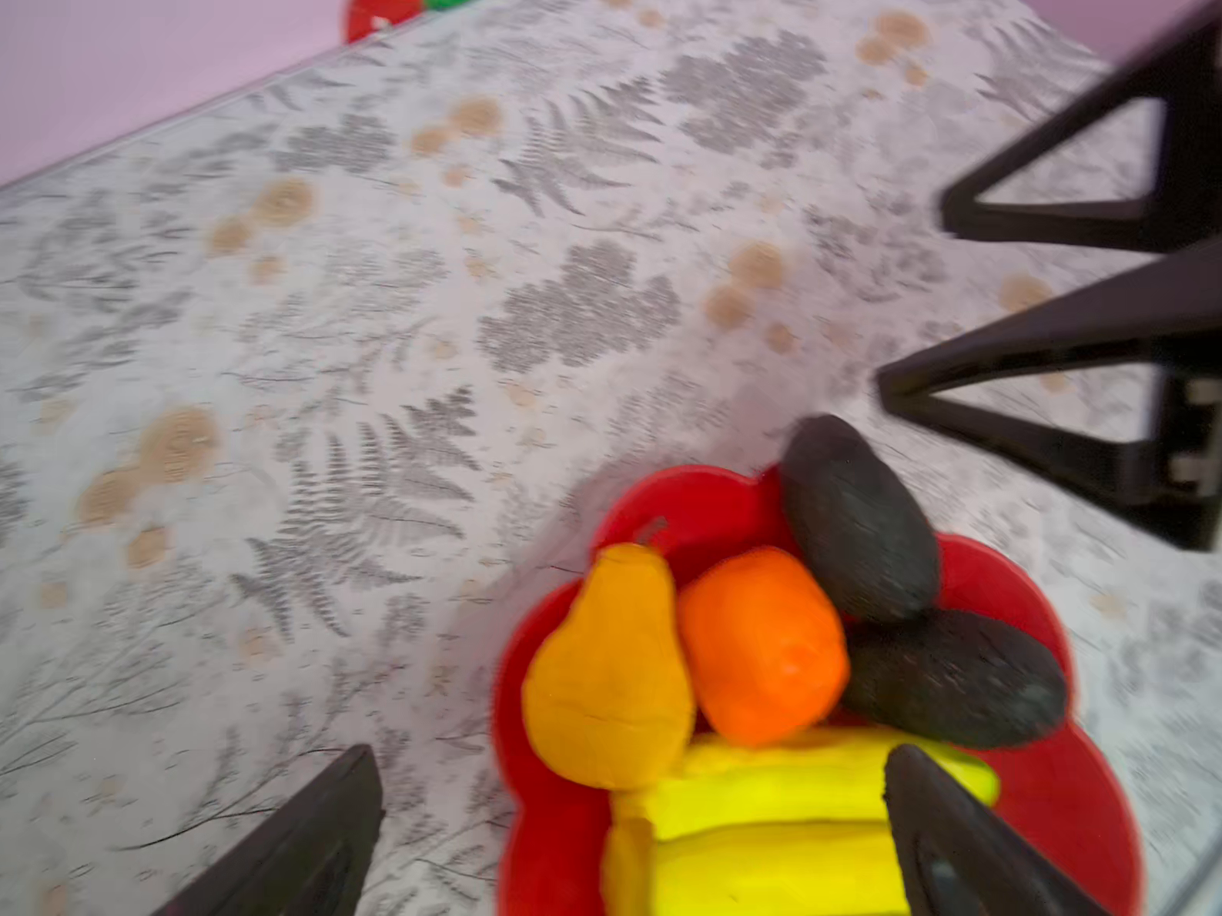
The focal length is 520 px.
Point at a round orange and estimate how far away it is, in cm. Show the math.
Pixel: (764, 643)
Edge pixels: (690, 676), (838, 615)
Span in the image = √((838 - 690)² + (676 - 615)²) = 160 px
Actual span ≈ 6.6 cm
Distance from the camera = focal length · actual span / span in the image = 520 · 6.6 / 160 = 21.4 cm
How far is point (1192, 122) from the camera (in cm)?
14.4
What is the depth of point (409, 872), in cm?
22.9
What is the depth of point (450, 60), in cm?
40.6
